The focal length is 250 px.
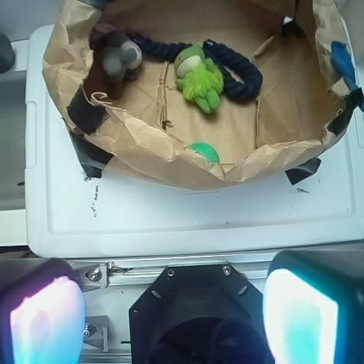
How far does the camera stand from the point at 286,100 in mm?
296

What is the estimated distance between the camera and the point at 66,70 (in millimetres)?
184

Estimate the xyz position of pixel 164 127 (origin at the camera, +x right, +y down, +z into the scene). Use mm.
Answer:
(-20, -63, 288)

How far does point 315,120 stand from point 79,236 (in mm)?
296

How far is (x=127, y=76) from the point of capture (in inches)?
11.43

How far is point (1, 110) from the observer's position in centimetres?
34.7

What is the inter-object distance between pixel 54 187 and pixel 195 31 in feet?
0.831

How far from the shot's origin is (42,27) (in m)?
0.307

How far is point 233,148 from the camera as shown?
0.949ft

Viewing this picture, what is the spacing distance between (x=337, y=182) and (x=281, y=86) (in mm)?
130

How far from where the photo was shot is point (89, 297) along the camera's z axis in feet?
0.898

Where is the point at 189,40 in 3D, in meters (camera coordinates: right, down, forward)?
(0.009, -0.173, 0.302)

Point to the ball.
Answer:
(205,152)

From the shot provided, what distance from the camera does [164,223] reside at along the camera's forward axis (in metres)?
0.283

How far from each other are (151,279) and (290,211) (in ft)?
0.571

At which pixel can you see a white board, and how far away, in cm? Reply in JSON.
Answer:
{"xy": [200, 212], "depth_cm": 28.4}
